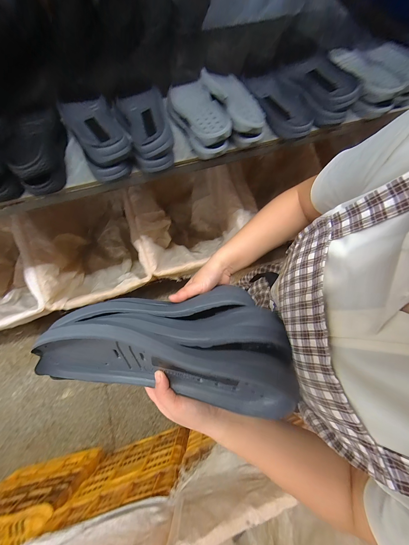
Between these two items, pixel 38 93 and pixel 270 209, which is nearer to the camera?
pixel 270 209

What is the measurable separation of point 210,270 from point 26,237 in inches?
37.56

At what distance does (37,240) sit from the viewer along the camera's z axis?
0.881 metres

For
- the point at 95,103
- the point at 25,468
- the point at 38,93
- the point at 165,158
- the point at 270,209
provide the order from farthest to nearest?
the point at 25,468, the point at 38,93, the point at 95,103, the point at 165,158, the point at 270,209

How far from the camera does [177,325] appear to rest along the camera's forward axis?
27.5 cm

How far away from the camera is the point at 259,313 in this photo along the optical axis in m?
0.283

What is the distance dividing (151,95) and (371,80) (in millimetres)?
571

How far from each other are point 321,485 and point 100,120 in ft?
2.612

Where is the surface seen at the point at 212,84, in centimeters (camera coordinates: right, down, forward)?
(2.1, -49.8, 54.2)

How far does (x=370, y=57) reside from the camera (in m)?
0.602

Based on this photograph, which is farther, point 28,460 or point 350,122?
point 28,460

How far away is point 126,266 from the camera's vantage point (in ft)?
3.817

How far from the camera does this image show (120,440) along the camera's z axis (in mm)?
1117

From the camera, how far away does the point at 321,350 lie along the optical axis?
0.189 meters

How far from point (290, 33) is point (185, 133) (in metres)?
0.421

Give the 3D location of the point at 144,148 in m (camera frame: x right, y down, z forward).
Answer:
(-0.130, -0.272, 0.448)

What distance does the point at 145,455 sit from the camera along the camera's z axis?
92.4 centimetres

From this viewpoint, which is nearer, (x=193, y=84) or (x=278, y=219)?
(x=278, y=219)

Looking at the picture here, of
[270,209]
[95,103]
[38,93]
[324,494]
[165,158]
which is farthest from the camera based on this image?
[38,93]

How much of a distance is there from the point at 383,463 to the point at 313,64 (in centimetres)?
85.4

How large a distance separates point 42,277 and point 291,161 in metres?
1.363

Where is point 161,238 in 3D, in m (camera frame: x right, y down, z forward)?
(-0.226, -0.177, 1.074)

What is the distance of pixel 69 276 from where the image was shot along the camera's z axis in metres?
1.058
